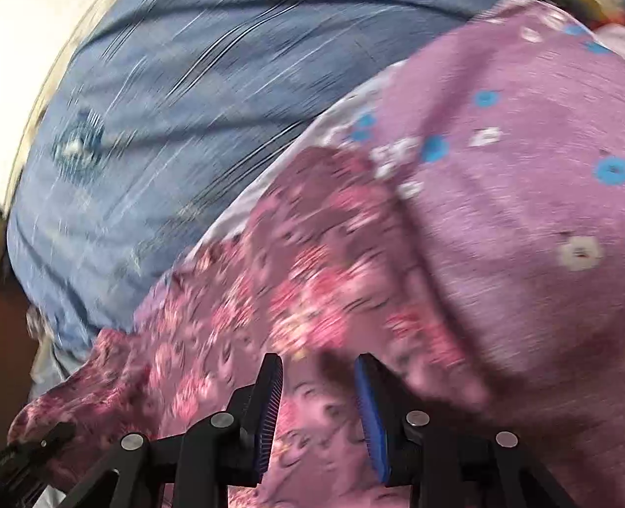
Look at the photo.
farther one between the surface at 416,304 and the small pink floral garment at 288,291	The small pink floral garment at 288,291
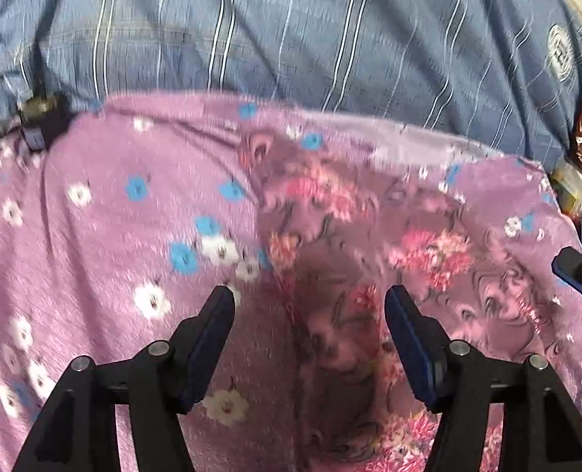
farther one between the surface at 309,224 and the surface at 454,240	The surface at 454,240
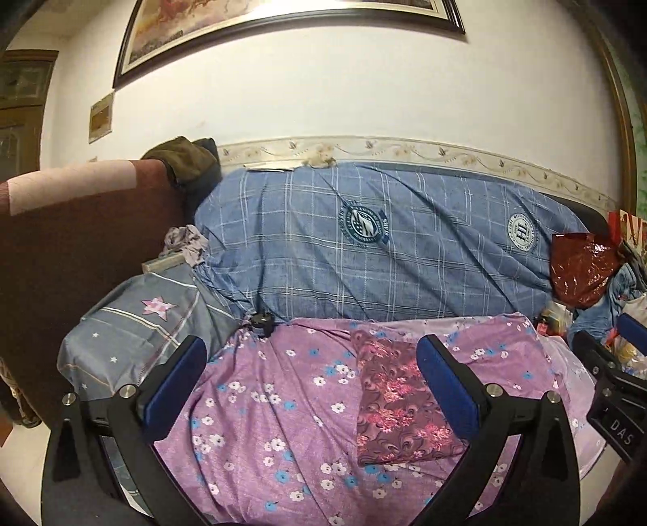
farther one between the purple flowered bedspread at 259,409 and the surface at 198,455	The purple flowered bedspread at 259,409
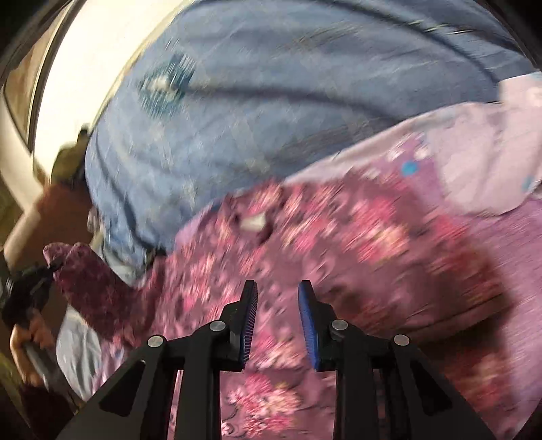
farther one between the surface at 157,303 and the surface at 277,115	The surface at 157,303
